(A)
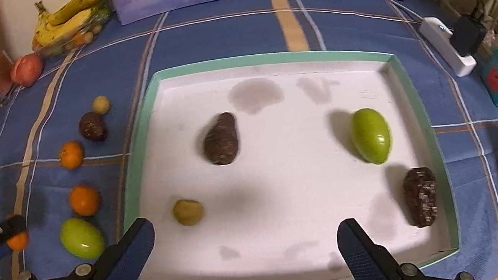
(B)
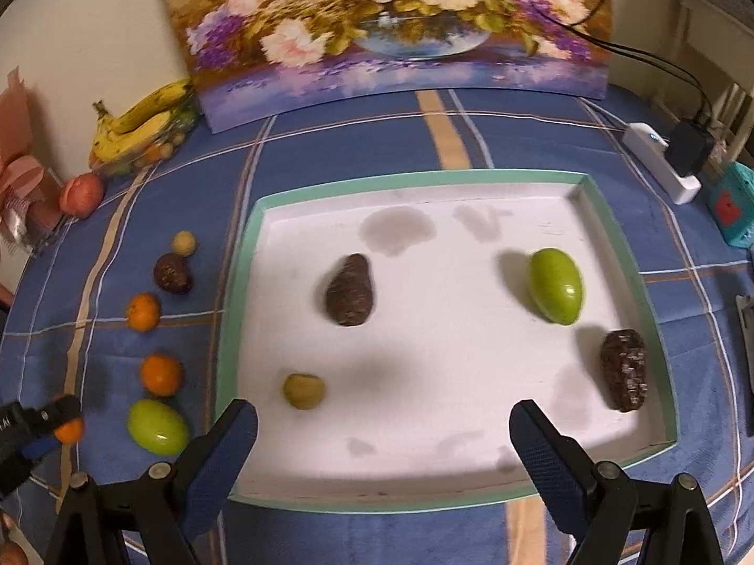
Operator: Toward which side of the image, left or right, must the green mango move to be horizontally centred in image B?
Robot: left
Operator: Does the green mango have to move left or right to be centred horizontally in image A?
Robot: left
